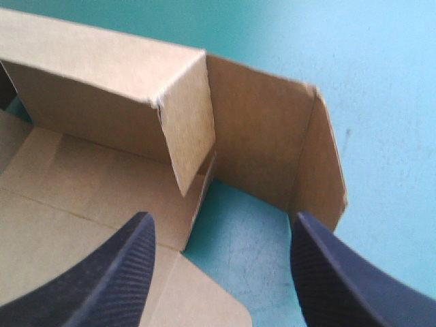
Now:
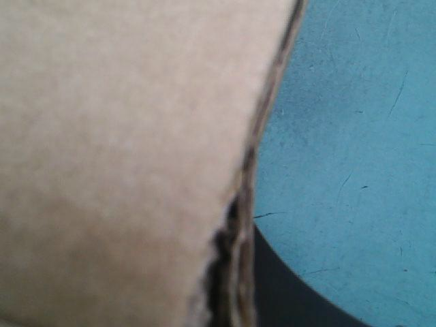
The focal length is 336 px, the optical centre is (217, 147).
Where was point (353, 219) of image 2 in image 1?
[265, 218]
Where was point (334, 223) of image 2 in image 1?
[253, 220]
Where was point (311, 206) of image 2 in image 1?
[241, 211]
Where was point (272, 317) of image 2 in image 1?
on the gripper
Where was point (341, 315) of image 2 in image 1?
on the gripper
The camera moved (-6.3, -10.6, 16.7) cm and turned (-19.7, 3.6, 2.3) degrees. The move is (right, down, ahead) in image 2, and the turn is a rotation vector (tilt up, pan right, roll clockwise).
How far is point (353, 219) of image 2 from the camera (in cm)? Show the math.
Match in image 1: (265, 218)
Lens distortion: small
Corrected for the turn = (265, 218) rotated by (19.7, -3.6, -2.3) degrees = (243, 100)
Parallax in y = 100 - 219 = -119 px
Pixels from centre = 100 - 147 = -47 px
Depth = (focal length * move down - pixels from centre * move ahead) / parallax = (336 * (-10.6) - (-47) * 16.7) / (-119) = (-3561.6 - (-784.9)) / (-119) = -2776.7 / (-119) = 23.3 cm
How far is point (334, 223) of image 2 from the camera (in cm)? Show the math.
Match in image 1: (253, 220)
Lens distortion: small
Corrected for the turn = (253, 220) rotated by (19.7, -3.6, -2.3) degrees = (232, 102)
Parallax in y = 102 - 223 = -121 px
Pixels from centre = 102 - 147 = -45 px
Depth = (focal length * move down - pixels from centre * move ahead) / parallax = (336 * (-10.6) - (-45) * 16.7) / (-121) = (-3561.6 - (-751.5)) / (-121) = -2810.1 / (-121) = 23.2 cm
